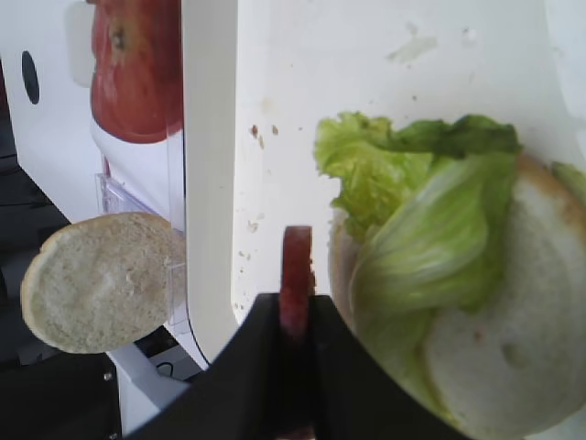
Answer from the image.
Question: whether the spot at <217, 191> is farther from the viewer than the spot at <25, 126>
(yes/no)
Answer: No

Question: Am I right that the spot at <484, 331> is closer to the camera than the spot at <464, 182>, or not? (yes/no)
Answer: No

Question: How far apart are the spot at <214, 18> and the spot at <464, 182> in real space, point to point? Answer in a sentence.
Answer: The spot at <214, 18> and the spot at <464, 182> sit about 0.147 m from each other.

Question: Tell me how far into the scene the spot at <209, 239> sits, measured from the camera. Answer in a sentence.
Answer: The photo places the spot at <209, 239> at a depth of 0.246 m.

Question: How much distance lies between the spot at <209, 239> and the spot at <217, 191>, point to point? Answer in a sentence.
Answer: In the real scene, the spot at <209, 239> and the spot at <217, 191> are separated by 0.029 m, point to point.

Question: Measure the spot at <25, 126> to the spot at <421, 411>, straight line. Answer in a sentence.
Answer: Going straight from the spot at <25, 126> to the spot at <421, 411> covers 0.634 m.

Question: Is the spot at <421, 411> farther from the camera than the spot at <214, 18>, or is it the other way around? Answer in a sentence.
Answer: Looking at the spot at <421, 411> and the spot at <214, 18>, the one further back is the spot at <214, 18>.

